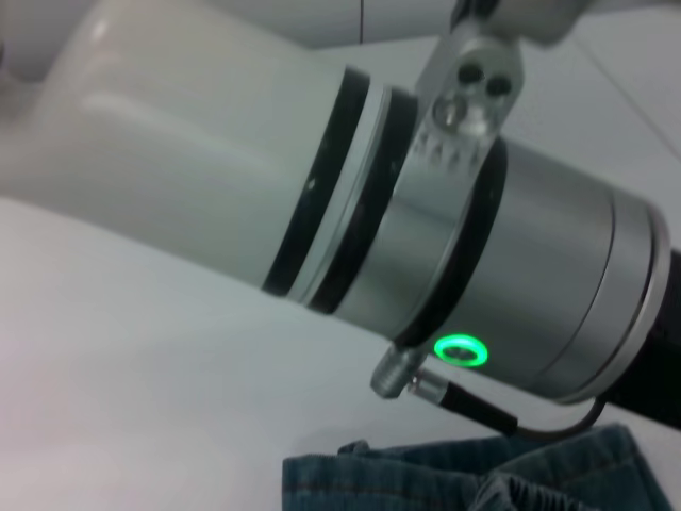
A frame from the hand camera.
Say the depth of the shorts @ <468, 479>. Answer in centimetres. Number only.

31.2

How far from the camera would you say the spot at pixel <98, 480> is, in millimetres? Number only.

321

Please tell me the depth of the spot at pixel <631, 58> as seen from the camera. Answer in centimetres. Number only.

59.3

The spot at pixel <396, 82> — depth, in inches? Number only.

22.3

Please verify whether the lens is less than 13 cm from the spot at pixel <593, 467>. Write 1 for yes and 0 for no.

0

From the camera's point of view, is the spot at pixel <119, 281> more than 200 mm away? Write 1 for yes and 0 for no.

1

